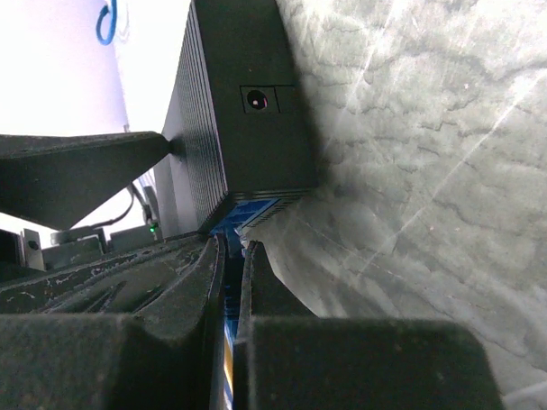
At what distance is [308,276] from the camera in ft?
0.502

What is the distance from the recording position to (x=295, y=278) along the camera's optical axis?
166mm

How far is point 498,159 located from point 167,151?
14.9 centimetres

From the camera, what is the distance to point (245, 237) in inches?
8.22

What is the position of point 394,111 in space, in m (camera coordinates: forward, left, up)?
(0.092, -0.028, 0.022)

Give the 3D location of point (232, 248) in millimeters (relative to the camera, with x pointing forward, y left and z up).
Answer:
(133, 14, -15)

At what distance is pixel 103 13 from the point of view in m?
0.548

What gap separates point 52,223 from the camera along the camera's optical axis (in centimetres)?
19.1

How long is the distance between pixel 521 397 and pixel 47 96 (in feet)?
2.272

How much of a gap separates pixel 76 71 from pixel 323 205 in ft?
1.997

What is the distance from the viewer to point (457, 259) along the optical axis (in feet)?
0.280

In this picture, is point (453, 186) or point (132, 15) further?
point (132, 15)

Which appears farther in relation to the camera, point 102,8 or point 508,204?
point 102,8

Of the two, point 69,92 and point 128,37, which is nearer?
point 128,37

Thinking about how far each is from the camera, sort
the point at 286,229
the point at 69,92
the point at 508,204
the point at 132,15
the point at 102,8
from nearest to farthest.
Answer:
the point at 508,204
the point at 286,229
the point at 132,15
the point at 102,8
the point at 69,92

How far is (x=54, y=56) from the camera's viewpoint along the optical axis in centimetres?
57.3

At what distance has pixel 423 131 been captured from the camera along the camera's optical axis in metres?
0.085

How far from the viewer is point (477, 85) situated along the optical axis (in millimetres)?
72

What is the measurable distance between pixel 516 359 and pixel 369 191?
5.0cm

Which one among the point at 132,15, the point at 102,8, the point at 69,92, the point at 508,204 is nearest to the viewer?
the point at 508,204

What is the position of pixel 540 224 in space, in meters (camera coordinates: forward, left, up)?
(0.068, -0.045, -0.003)

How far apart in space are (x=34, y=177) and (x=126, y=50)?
0.366 metres

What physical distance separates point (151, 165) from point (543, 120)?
16.3 centimetres
